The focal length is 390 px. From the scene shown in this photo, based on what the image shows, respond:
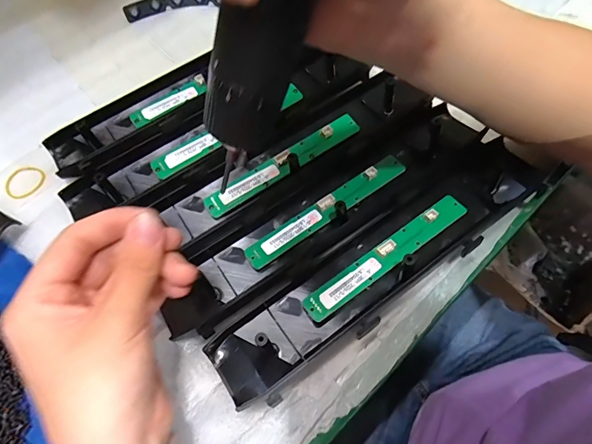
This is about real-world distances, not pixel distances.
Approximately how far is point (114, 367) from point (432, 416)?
0.32 meters

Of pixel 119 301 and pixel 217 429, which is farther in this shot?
pixel 217 429

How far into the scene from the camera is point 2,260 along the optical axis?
0.938ft

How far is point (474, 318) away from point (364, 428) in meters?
0.18

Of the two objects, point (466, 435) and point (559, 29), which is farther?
point (466, 435)

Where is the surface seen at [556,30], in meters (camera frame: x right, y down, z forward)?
(0.153, -0.112, 0.227)

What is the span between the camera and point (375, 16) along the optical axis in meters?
0.15

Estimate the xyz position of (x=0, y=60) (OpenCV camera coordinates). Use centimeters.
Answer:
(-26.8, -14.6, 35.3)

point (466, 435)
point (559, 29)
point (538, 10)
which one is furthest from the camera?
point (538, 10)

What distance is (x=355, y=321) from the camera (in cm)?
26.9

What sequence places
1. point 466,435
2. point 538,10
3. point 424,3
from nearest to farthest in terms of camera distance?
point 424,3 → point 466,435 → point 538,10

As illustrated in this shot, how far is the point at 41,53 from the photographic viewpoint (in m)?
0.36

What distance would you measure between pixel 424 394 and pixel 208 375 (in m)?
0.28

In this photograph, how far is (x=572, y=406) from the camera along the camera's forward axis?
256mm

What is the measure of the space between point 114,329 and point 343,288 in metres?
0.15

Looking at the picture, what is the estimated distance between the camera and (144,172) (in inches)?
12.24

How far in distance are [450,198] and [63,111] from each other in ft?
1.09

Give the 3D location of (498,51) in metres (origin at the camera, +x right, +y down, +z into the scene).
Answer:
(0.103, -0.087, 0.198)

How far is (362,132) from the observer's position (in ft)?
1.06

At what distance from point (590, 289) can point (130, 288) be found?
1092 millimetres

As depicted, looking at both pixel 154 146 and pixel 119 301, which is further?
pixel 154 146

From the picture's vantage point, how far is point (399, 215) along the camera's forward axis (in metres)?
0.29

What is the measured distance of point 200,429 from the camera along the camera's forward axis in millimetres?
242
